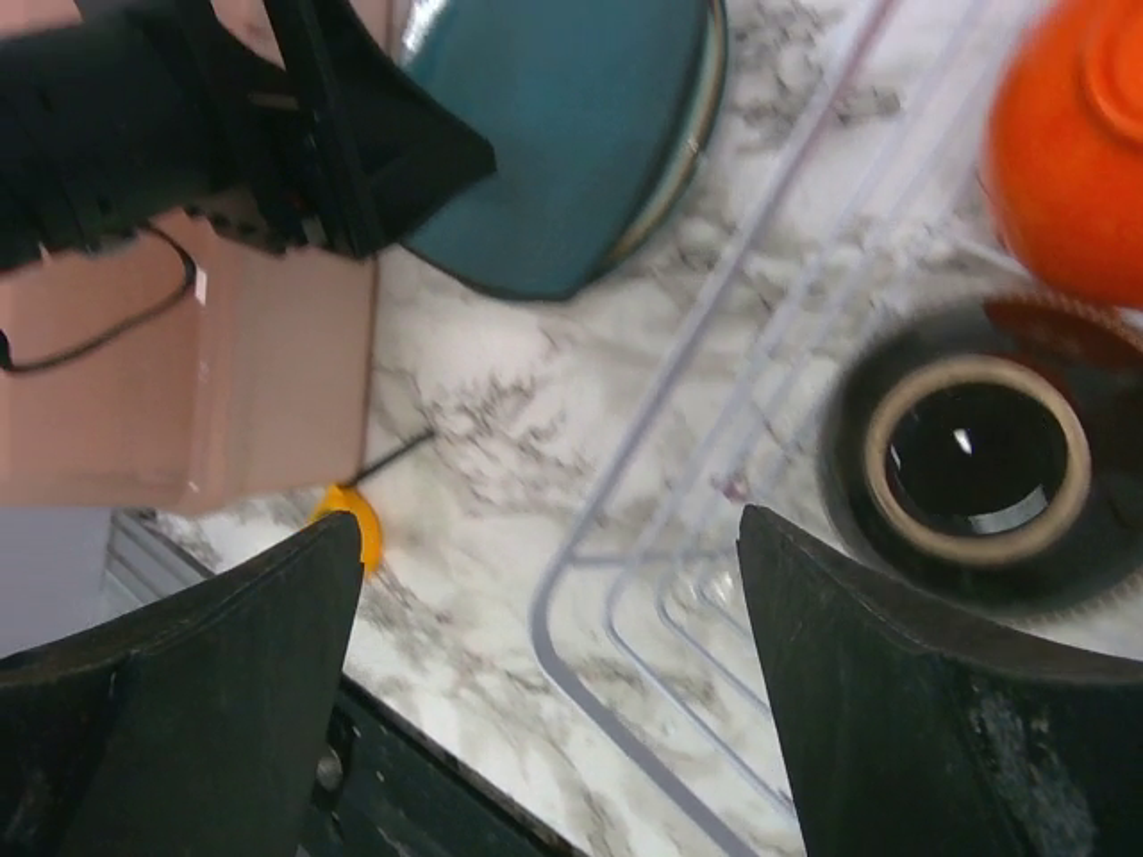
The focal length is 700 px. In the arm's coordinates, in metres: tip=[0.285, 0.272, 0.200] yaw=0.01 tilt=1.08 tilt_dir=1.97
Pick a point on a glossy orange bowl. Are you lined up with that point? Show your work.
Glossy orange bowl: at (1061, 165)
Where the gripper would land, going straight down: (814, 503)
Offset right in the picture ~ 0.095 m
Offset up in the picture ~ 0.096 m
Picture right, in the arm's axes = (cos(yaw), sin(yaw)) = (cos(0.01), sin(0.01)) = (1.000, 0.010)
Picture up, in the arm's axes = (-sin(yaw), cos(yaw)) = (-0.010, 1.000)
Move = offset right * picture right + offset up * picture up = 0.095 * (1.000, 0.010) + 0.096 * (-0.010, 1.000) = (0.094, 0.097) m
New position = tip + move = (0.285, 0.272) + (0.094, 0.097) = (0.379, 0.369) m
Length of the move = sqrt(0.094**2 + 0.097**2) = 0.135 m
Lined up (within 0.02 m)? 0.135 >= 0.02, so no
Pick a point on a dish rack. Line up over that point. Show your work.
Dish rack: at (906, 240)
Where the gripper would land, going straight down: (814, 503)
Offset right in the picture ~ 0.043 m
Offset up in the picture ~ 0.105 m
Picture right, in the arm's axes = (cos(yaw), sin(yaw)) = (cos(0.01), sin(0.01)) = (1.000, 0.010)
Picture up, in the arm's axes = (-sin(yaw), cos(yaw)) = (-0.010, 1.000)
Move = offset right * picture right + offset up * picture up = 0.043 * (1.000, 0.010) + 0.105 * (-0.010, 1.000) = (0.042, 0.105) m
New position = tip + move = (0.285, 0.272) + (0.042, 0.105) = (0.327, 0.377) m
Length of the move = sqrt(0.042**2 + 0.105**2) = 0.113 m
Already lined up (within 0.02 m)? 0.113 >= 0.02, so no
